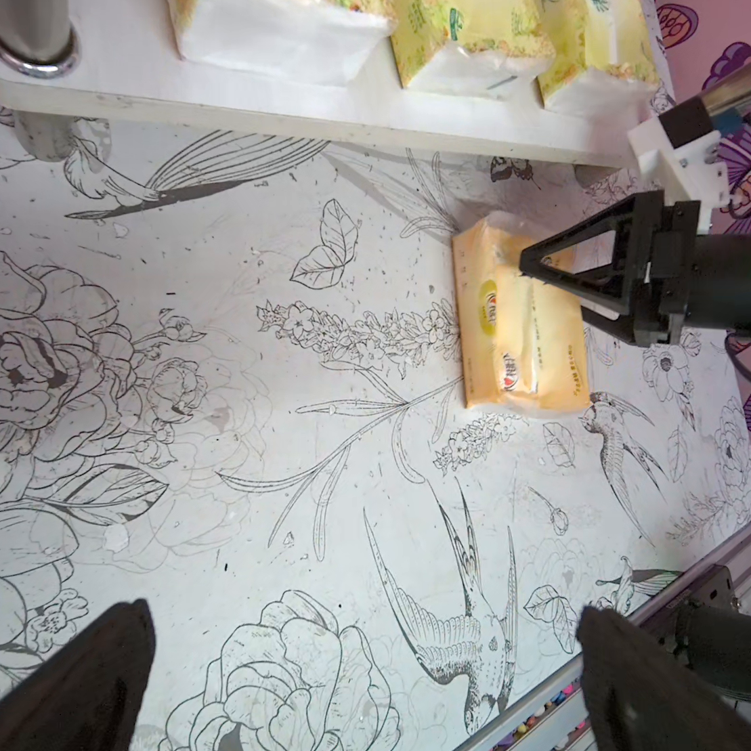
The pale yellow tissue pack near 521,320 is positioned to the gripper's right.
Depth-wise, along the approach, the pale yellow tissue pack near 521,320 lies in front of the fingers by 25.1 cm.
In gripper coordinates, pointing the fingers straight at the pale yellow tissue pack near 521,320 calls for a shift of 11.2 cm to the right and 3.0 cm down.
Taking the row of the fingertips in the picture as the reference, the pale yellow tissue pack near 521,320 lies above it.
